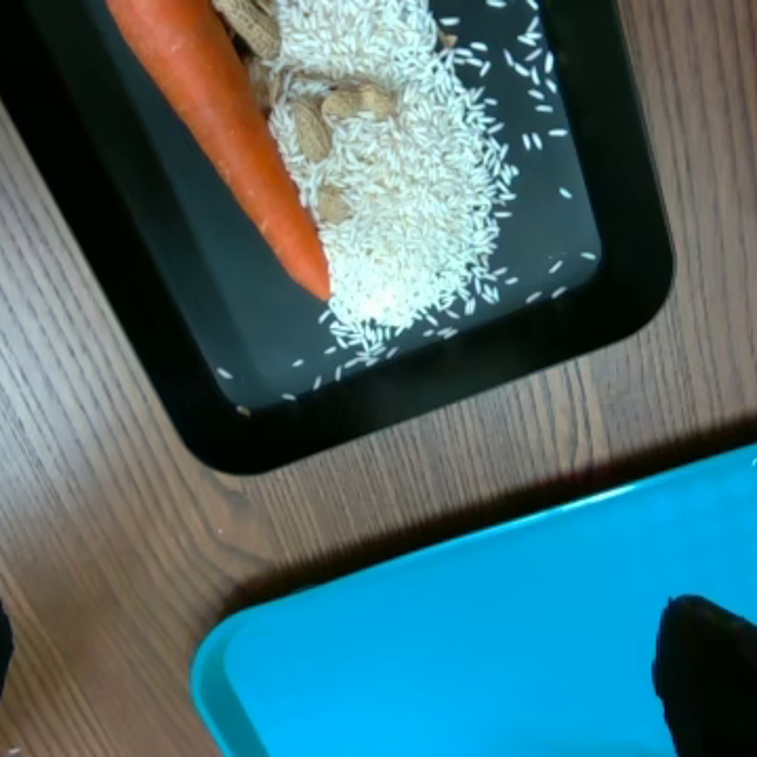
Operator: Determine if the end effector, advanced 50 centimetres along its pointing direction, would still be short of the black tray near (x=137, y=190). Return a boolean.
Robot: False
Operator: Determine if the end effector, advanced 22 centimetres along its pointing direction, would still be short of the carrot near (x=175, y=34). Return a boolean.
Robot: False
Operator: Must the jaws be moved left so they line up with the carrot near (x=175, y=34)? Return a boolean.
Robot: True
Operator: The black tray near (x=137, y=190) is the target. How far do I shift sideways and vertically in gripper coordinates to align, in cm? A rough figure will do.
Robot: To line the gripper up with the black tray near (x=137, y=190) in its own frame, it should move 8 centimetres to the left and 2 centimetres up.
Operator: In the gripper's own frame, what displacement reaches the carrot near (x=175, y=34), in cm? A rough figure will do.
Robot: The fingertips will meet the carrot near (x=175, y=34) after a gripper-frame move of 5 centimetres to the left, 8 centimetres up and 17 centimetres forward.
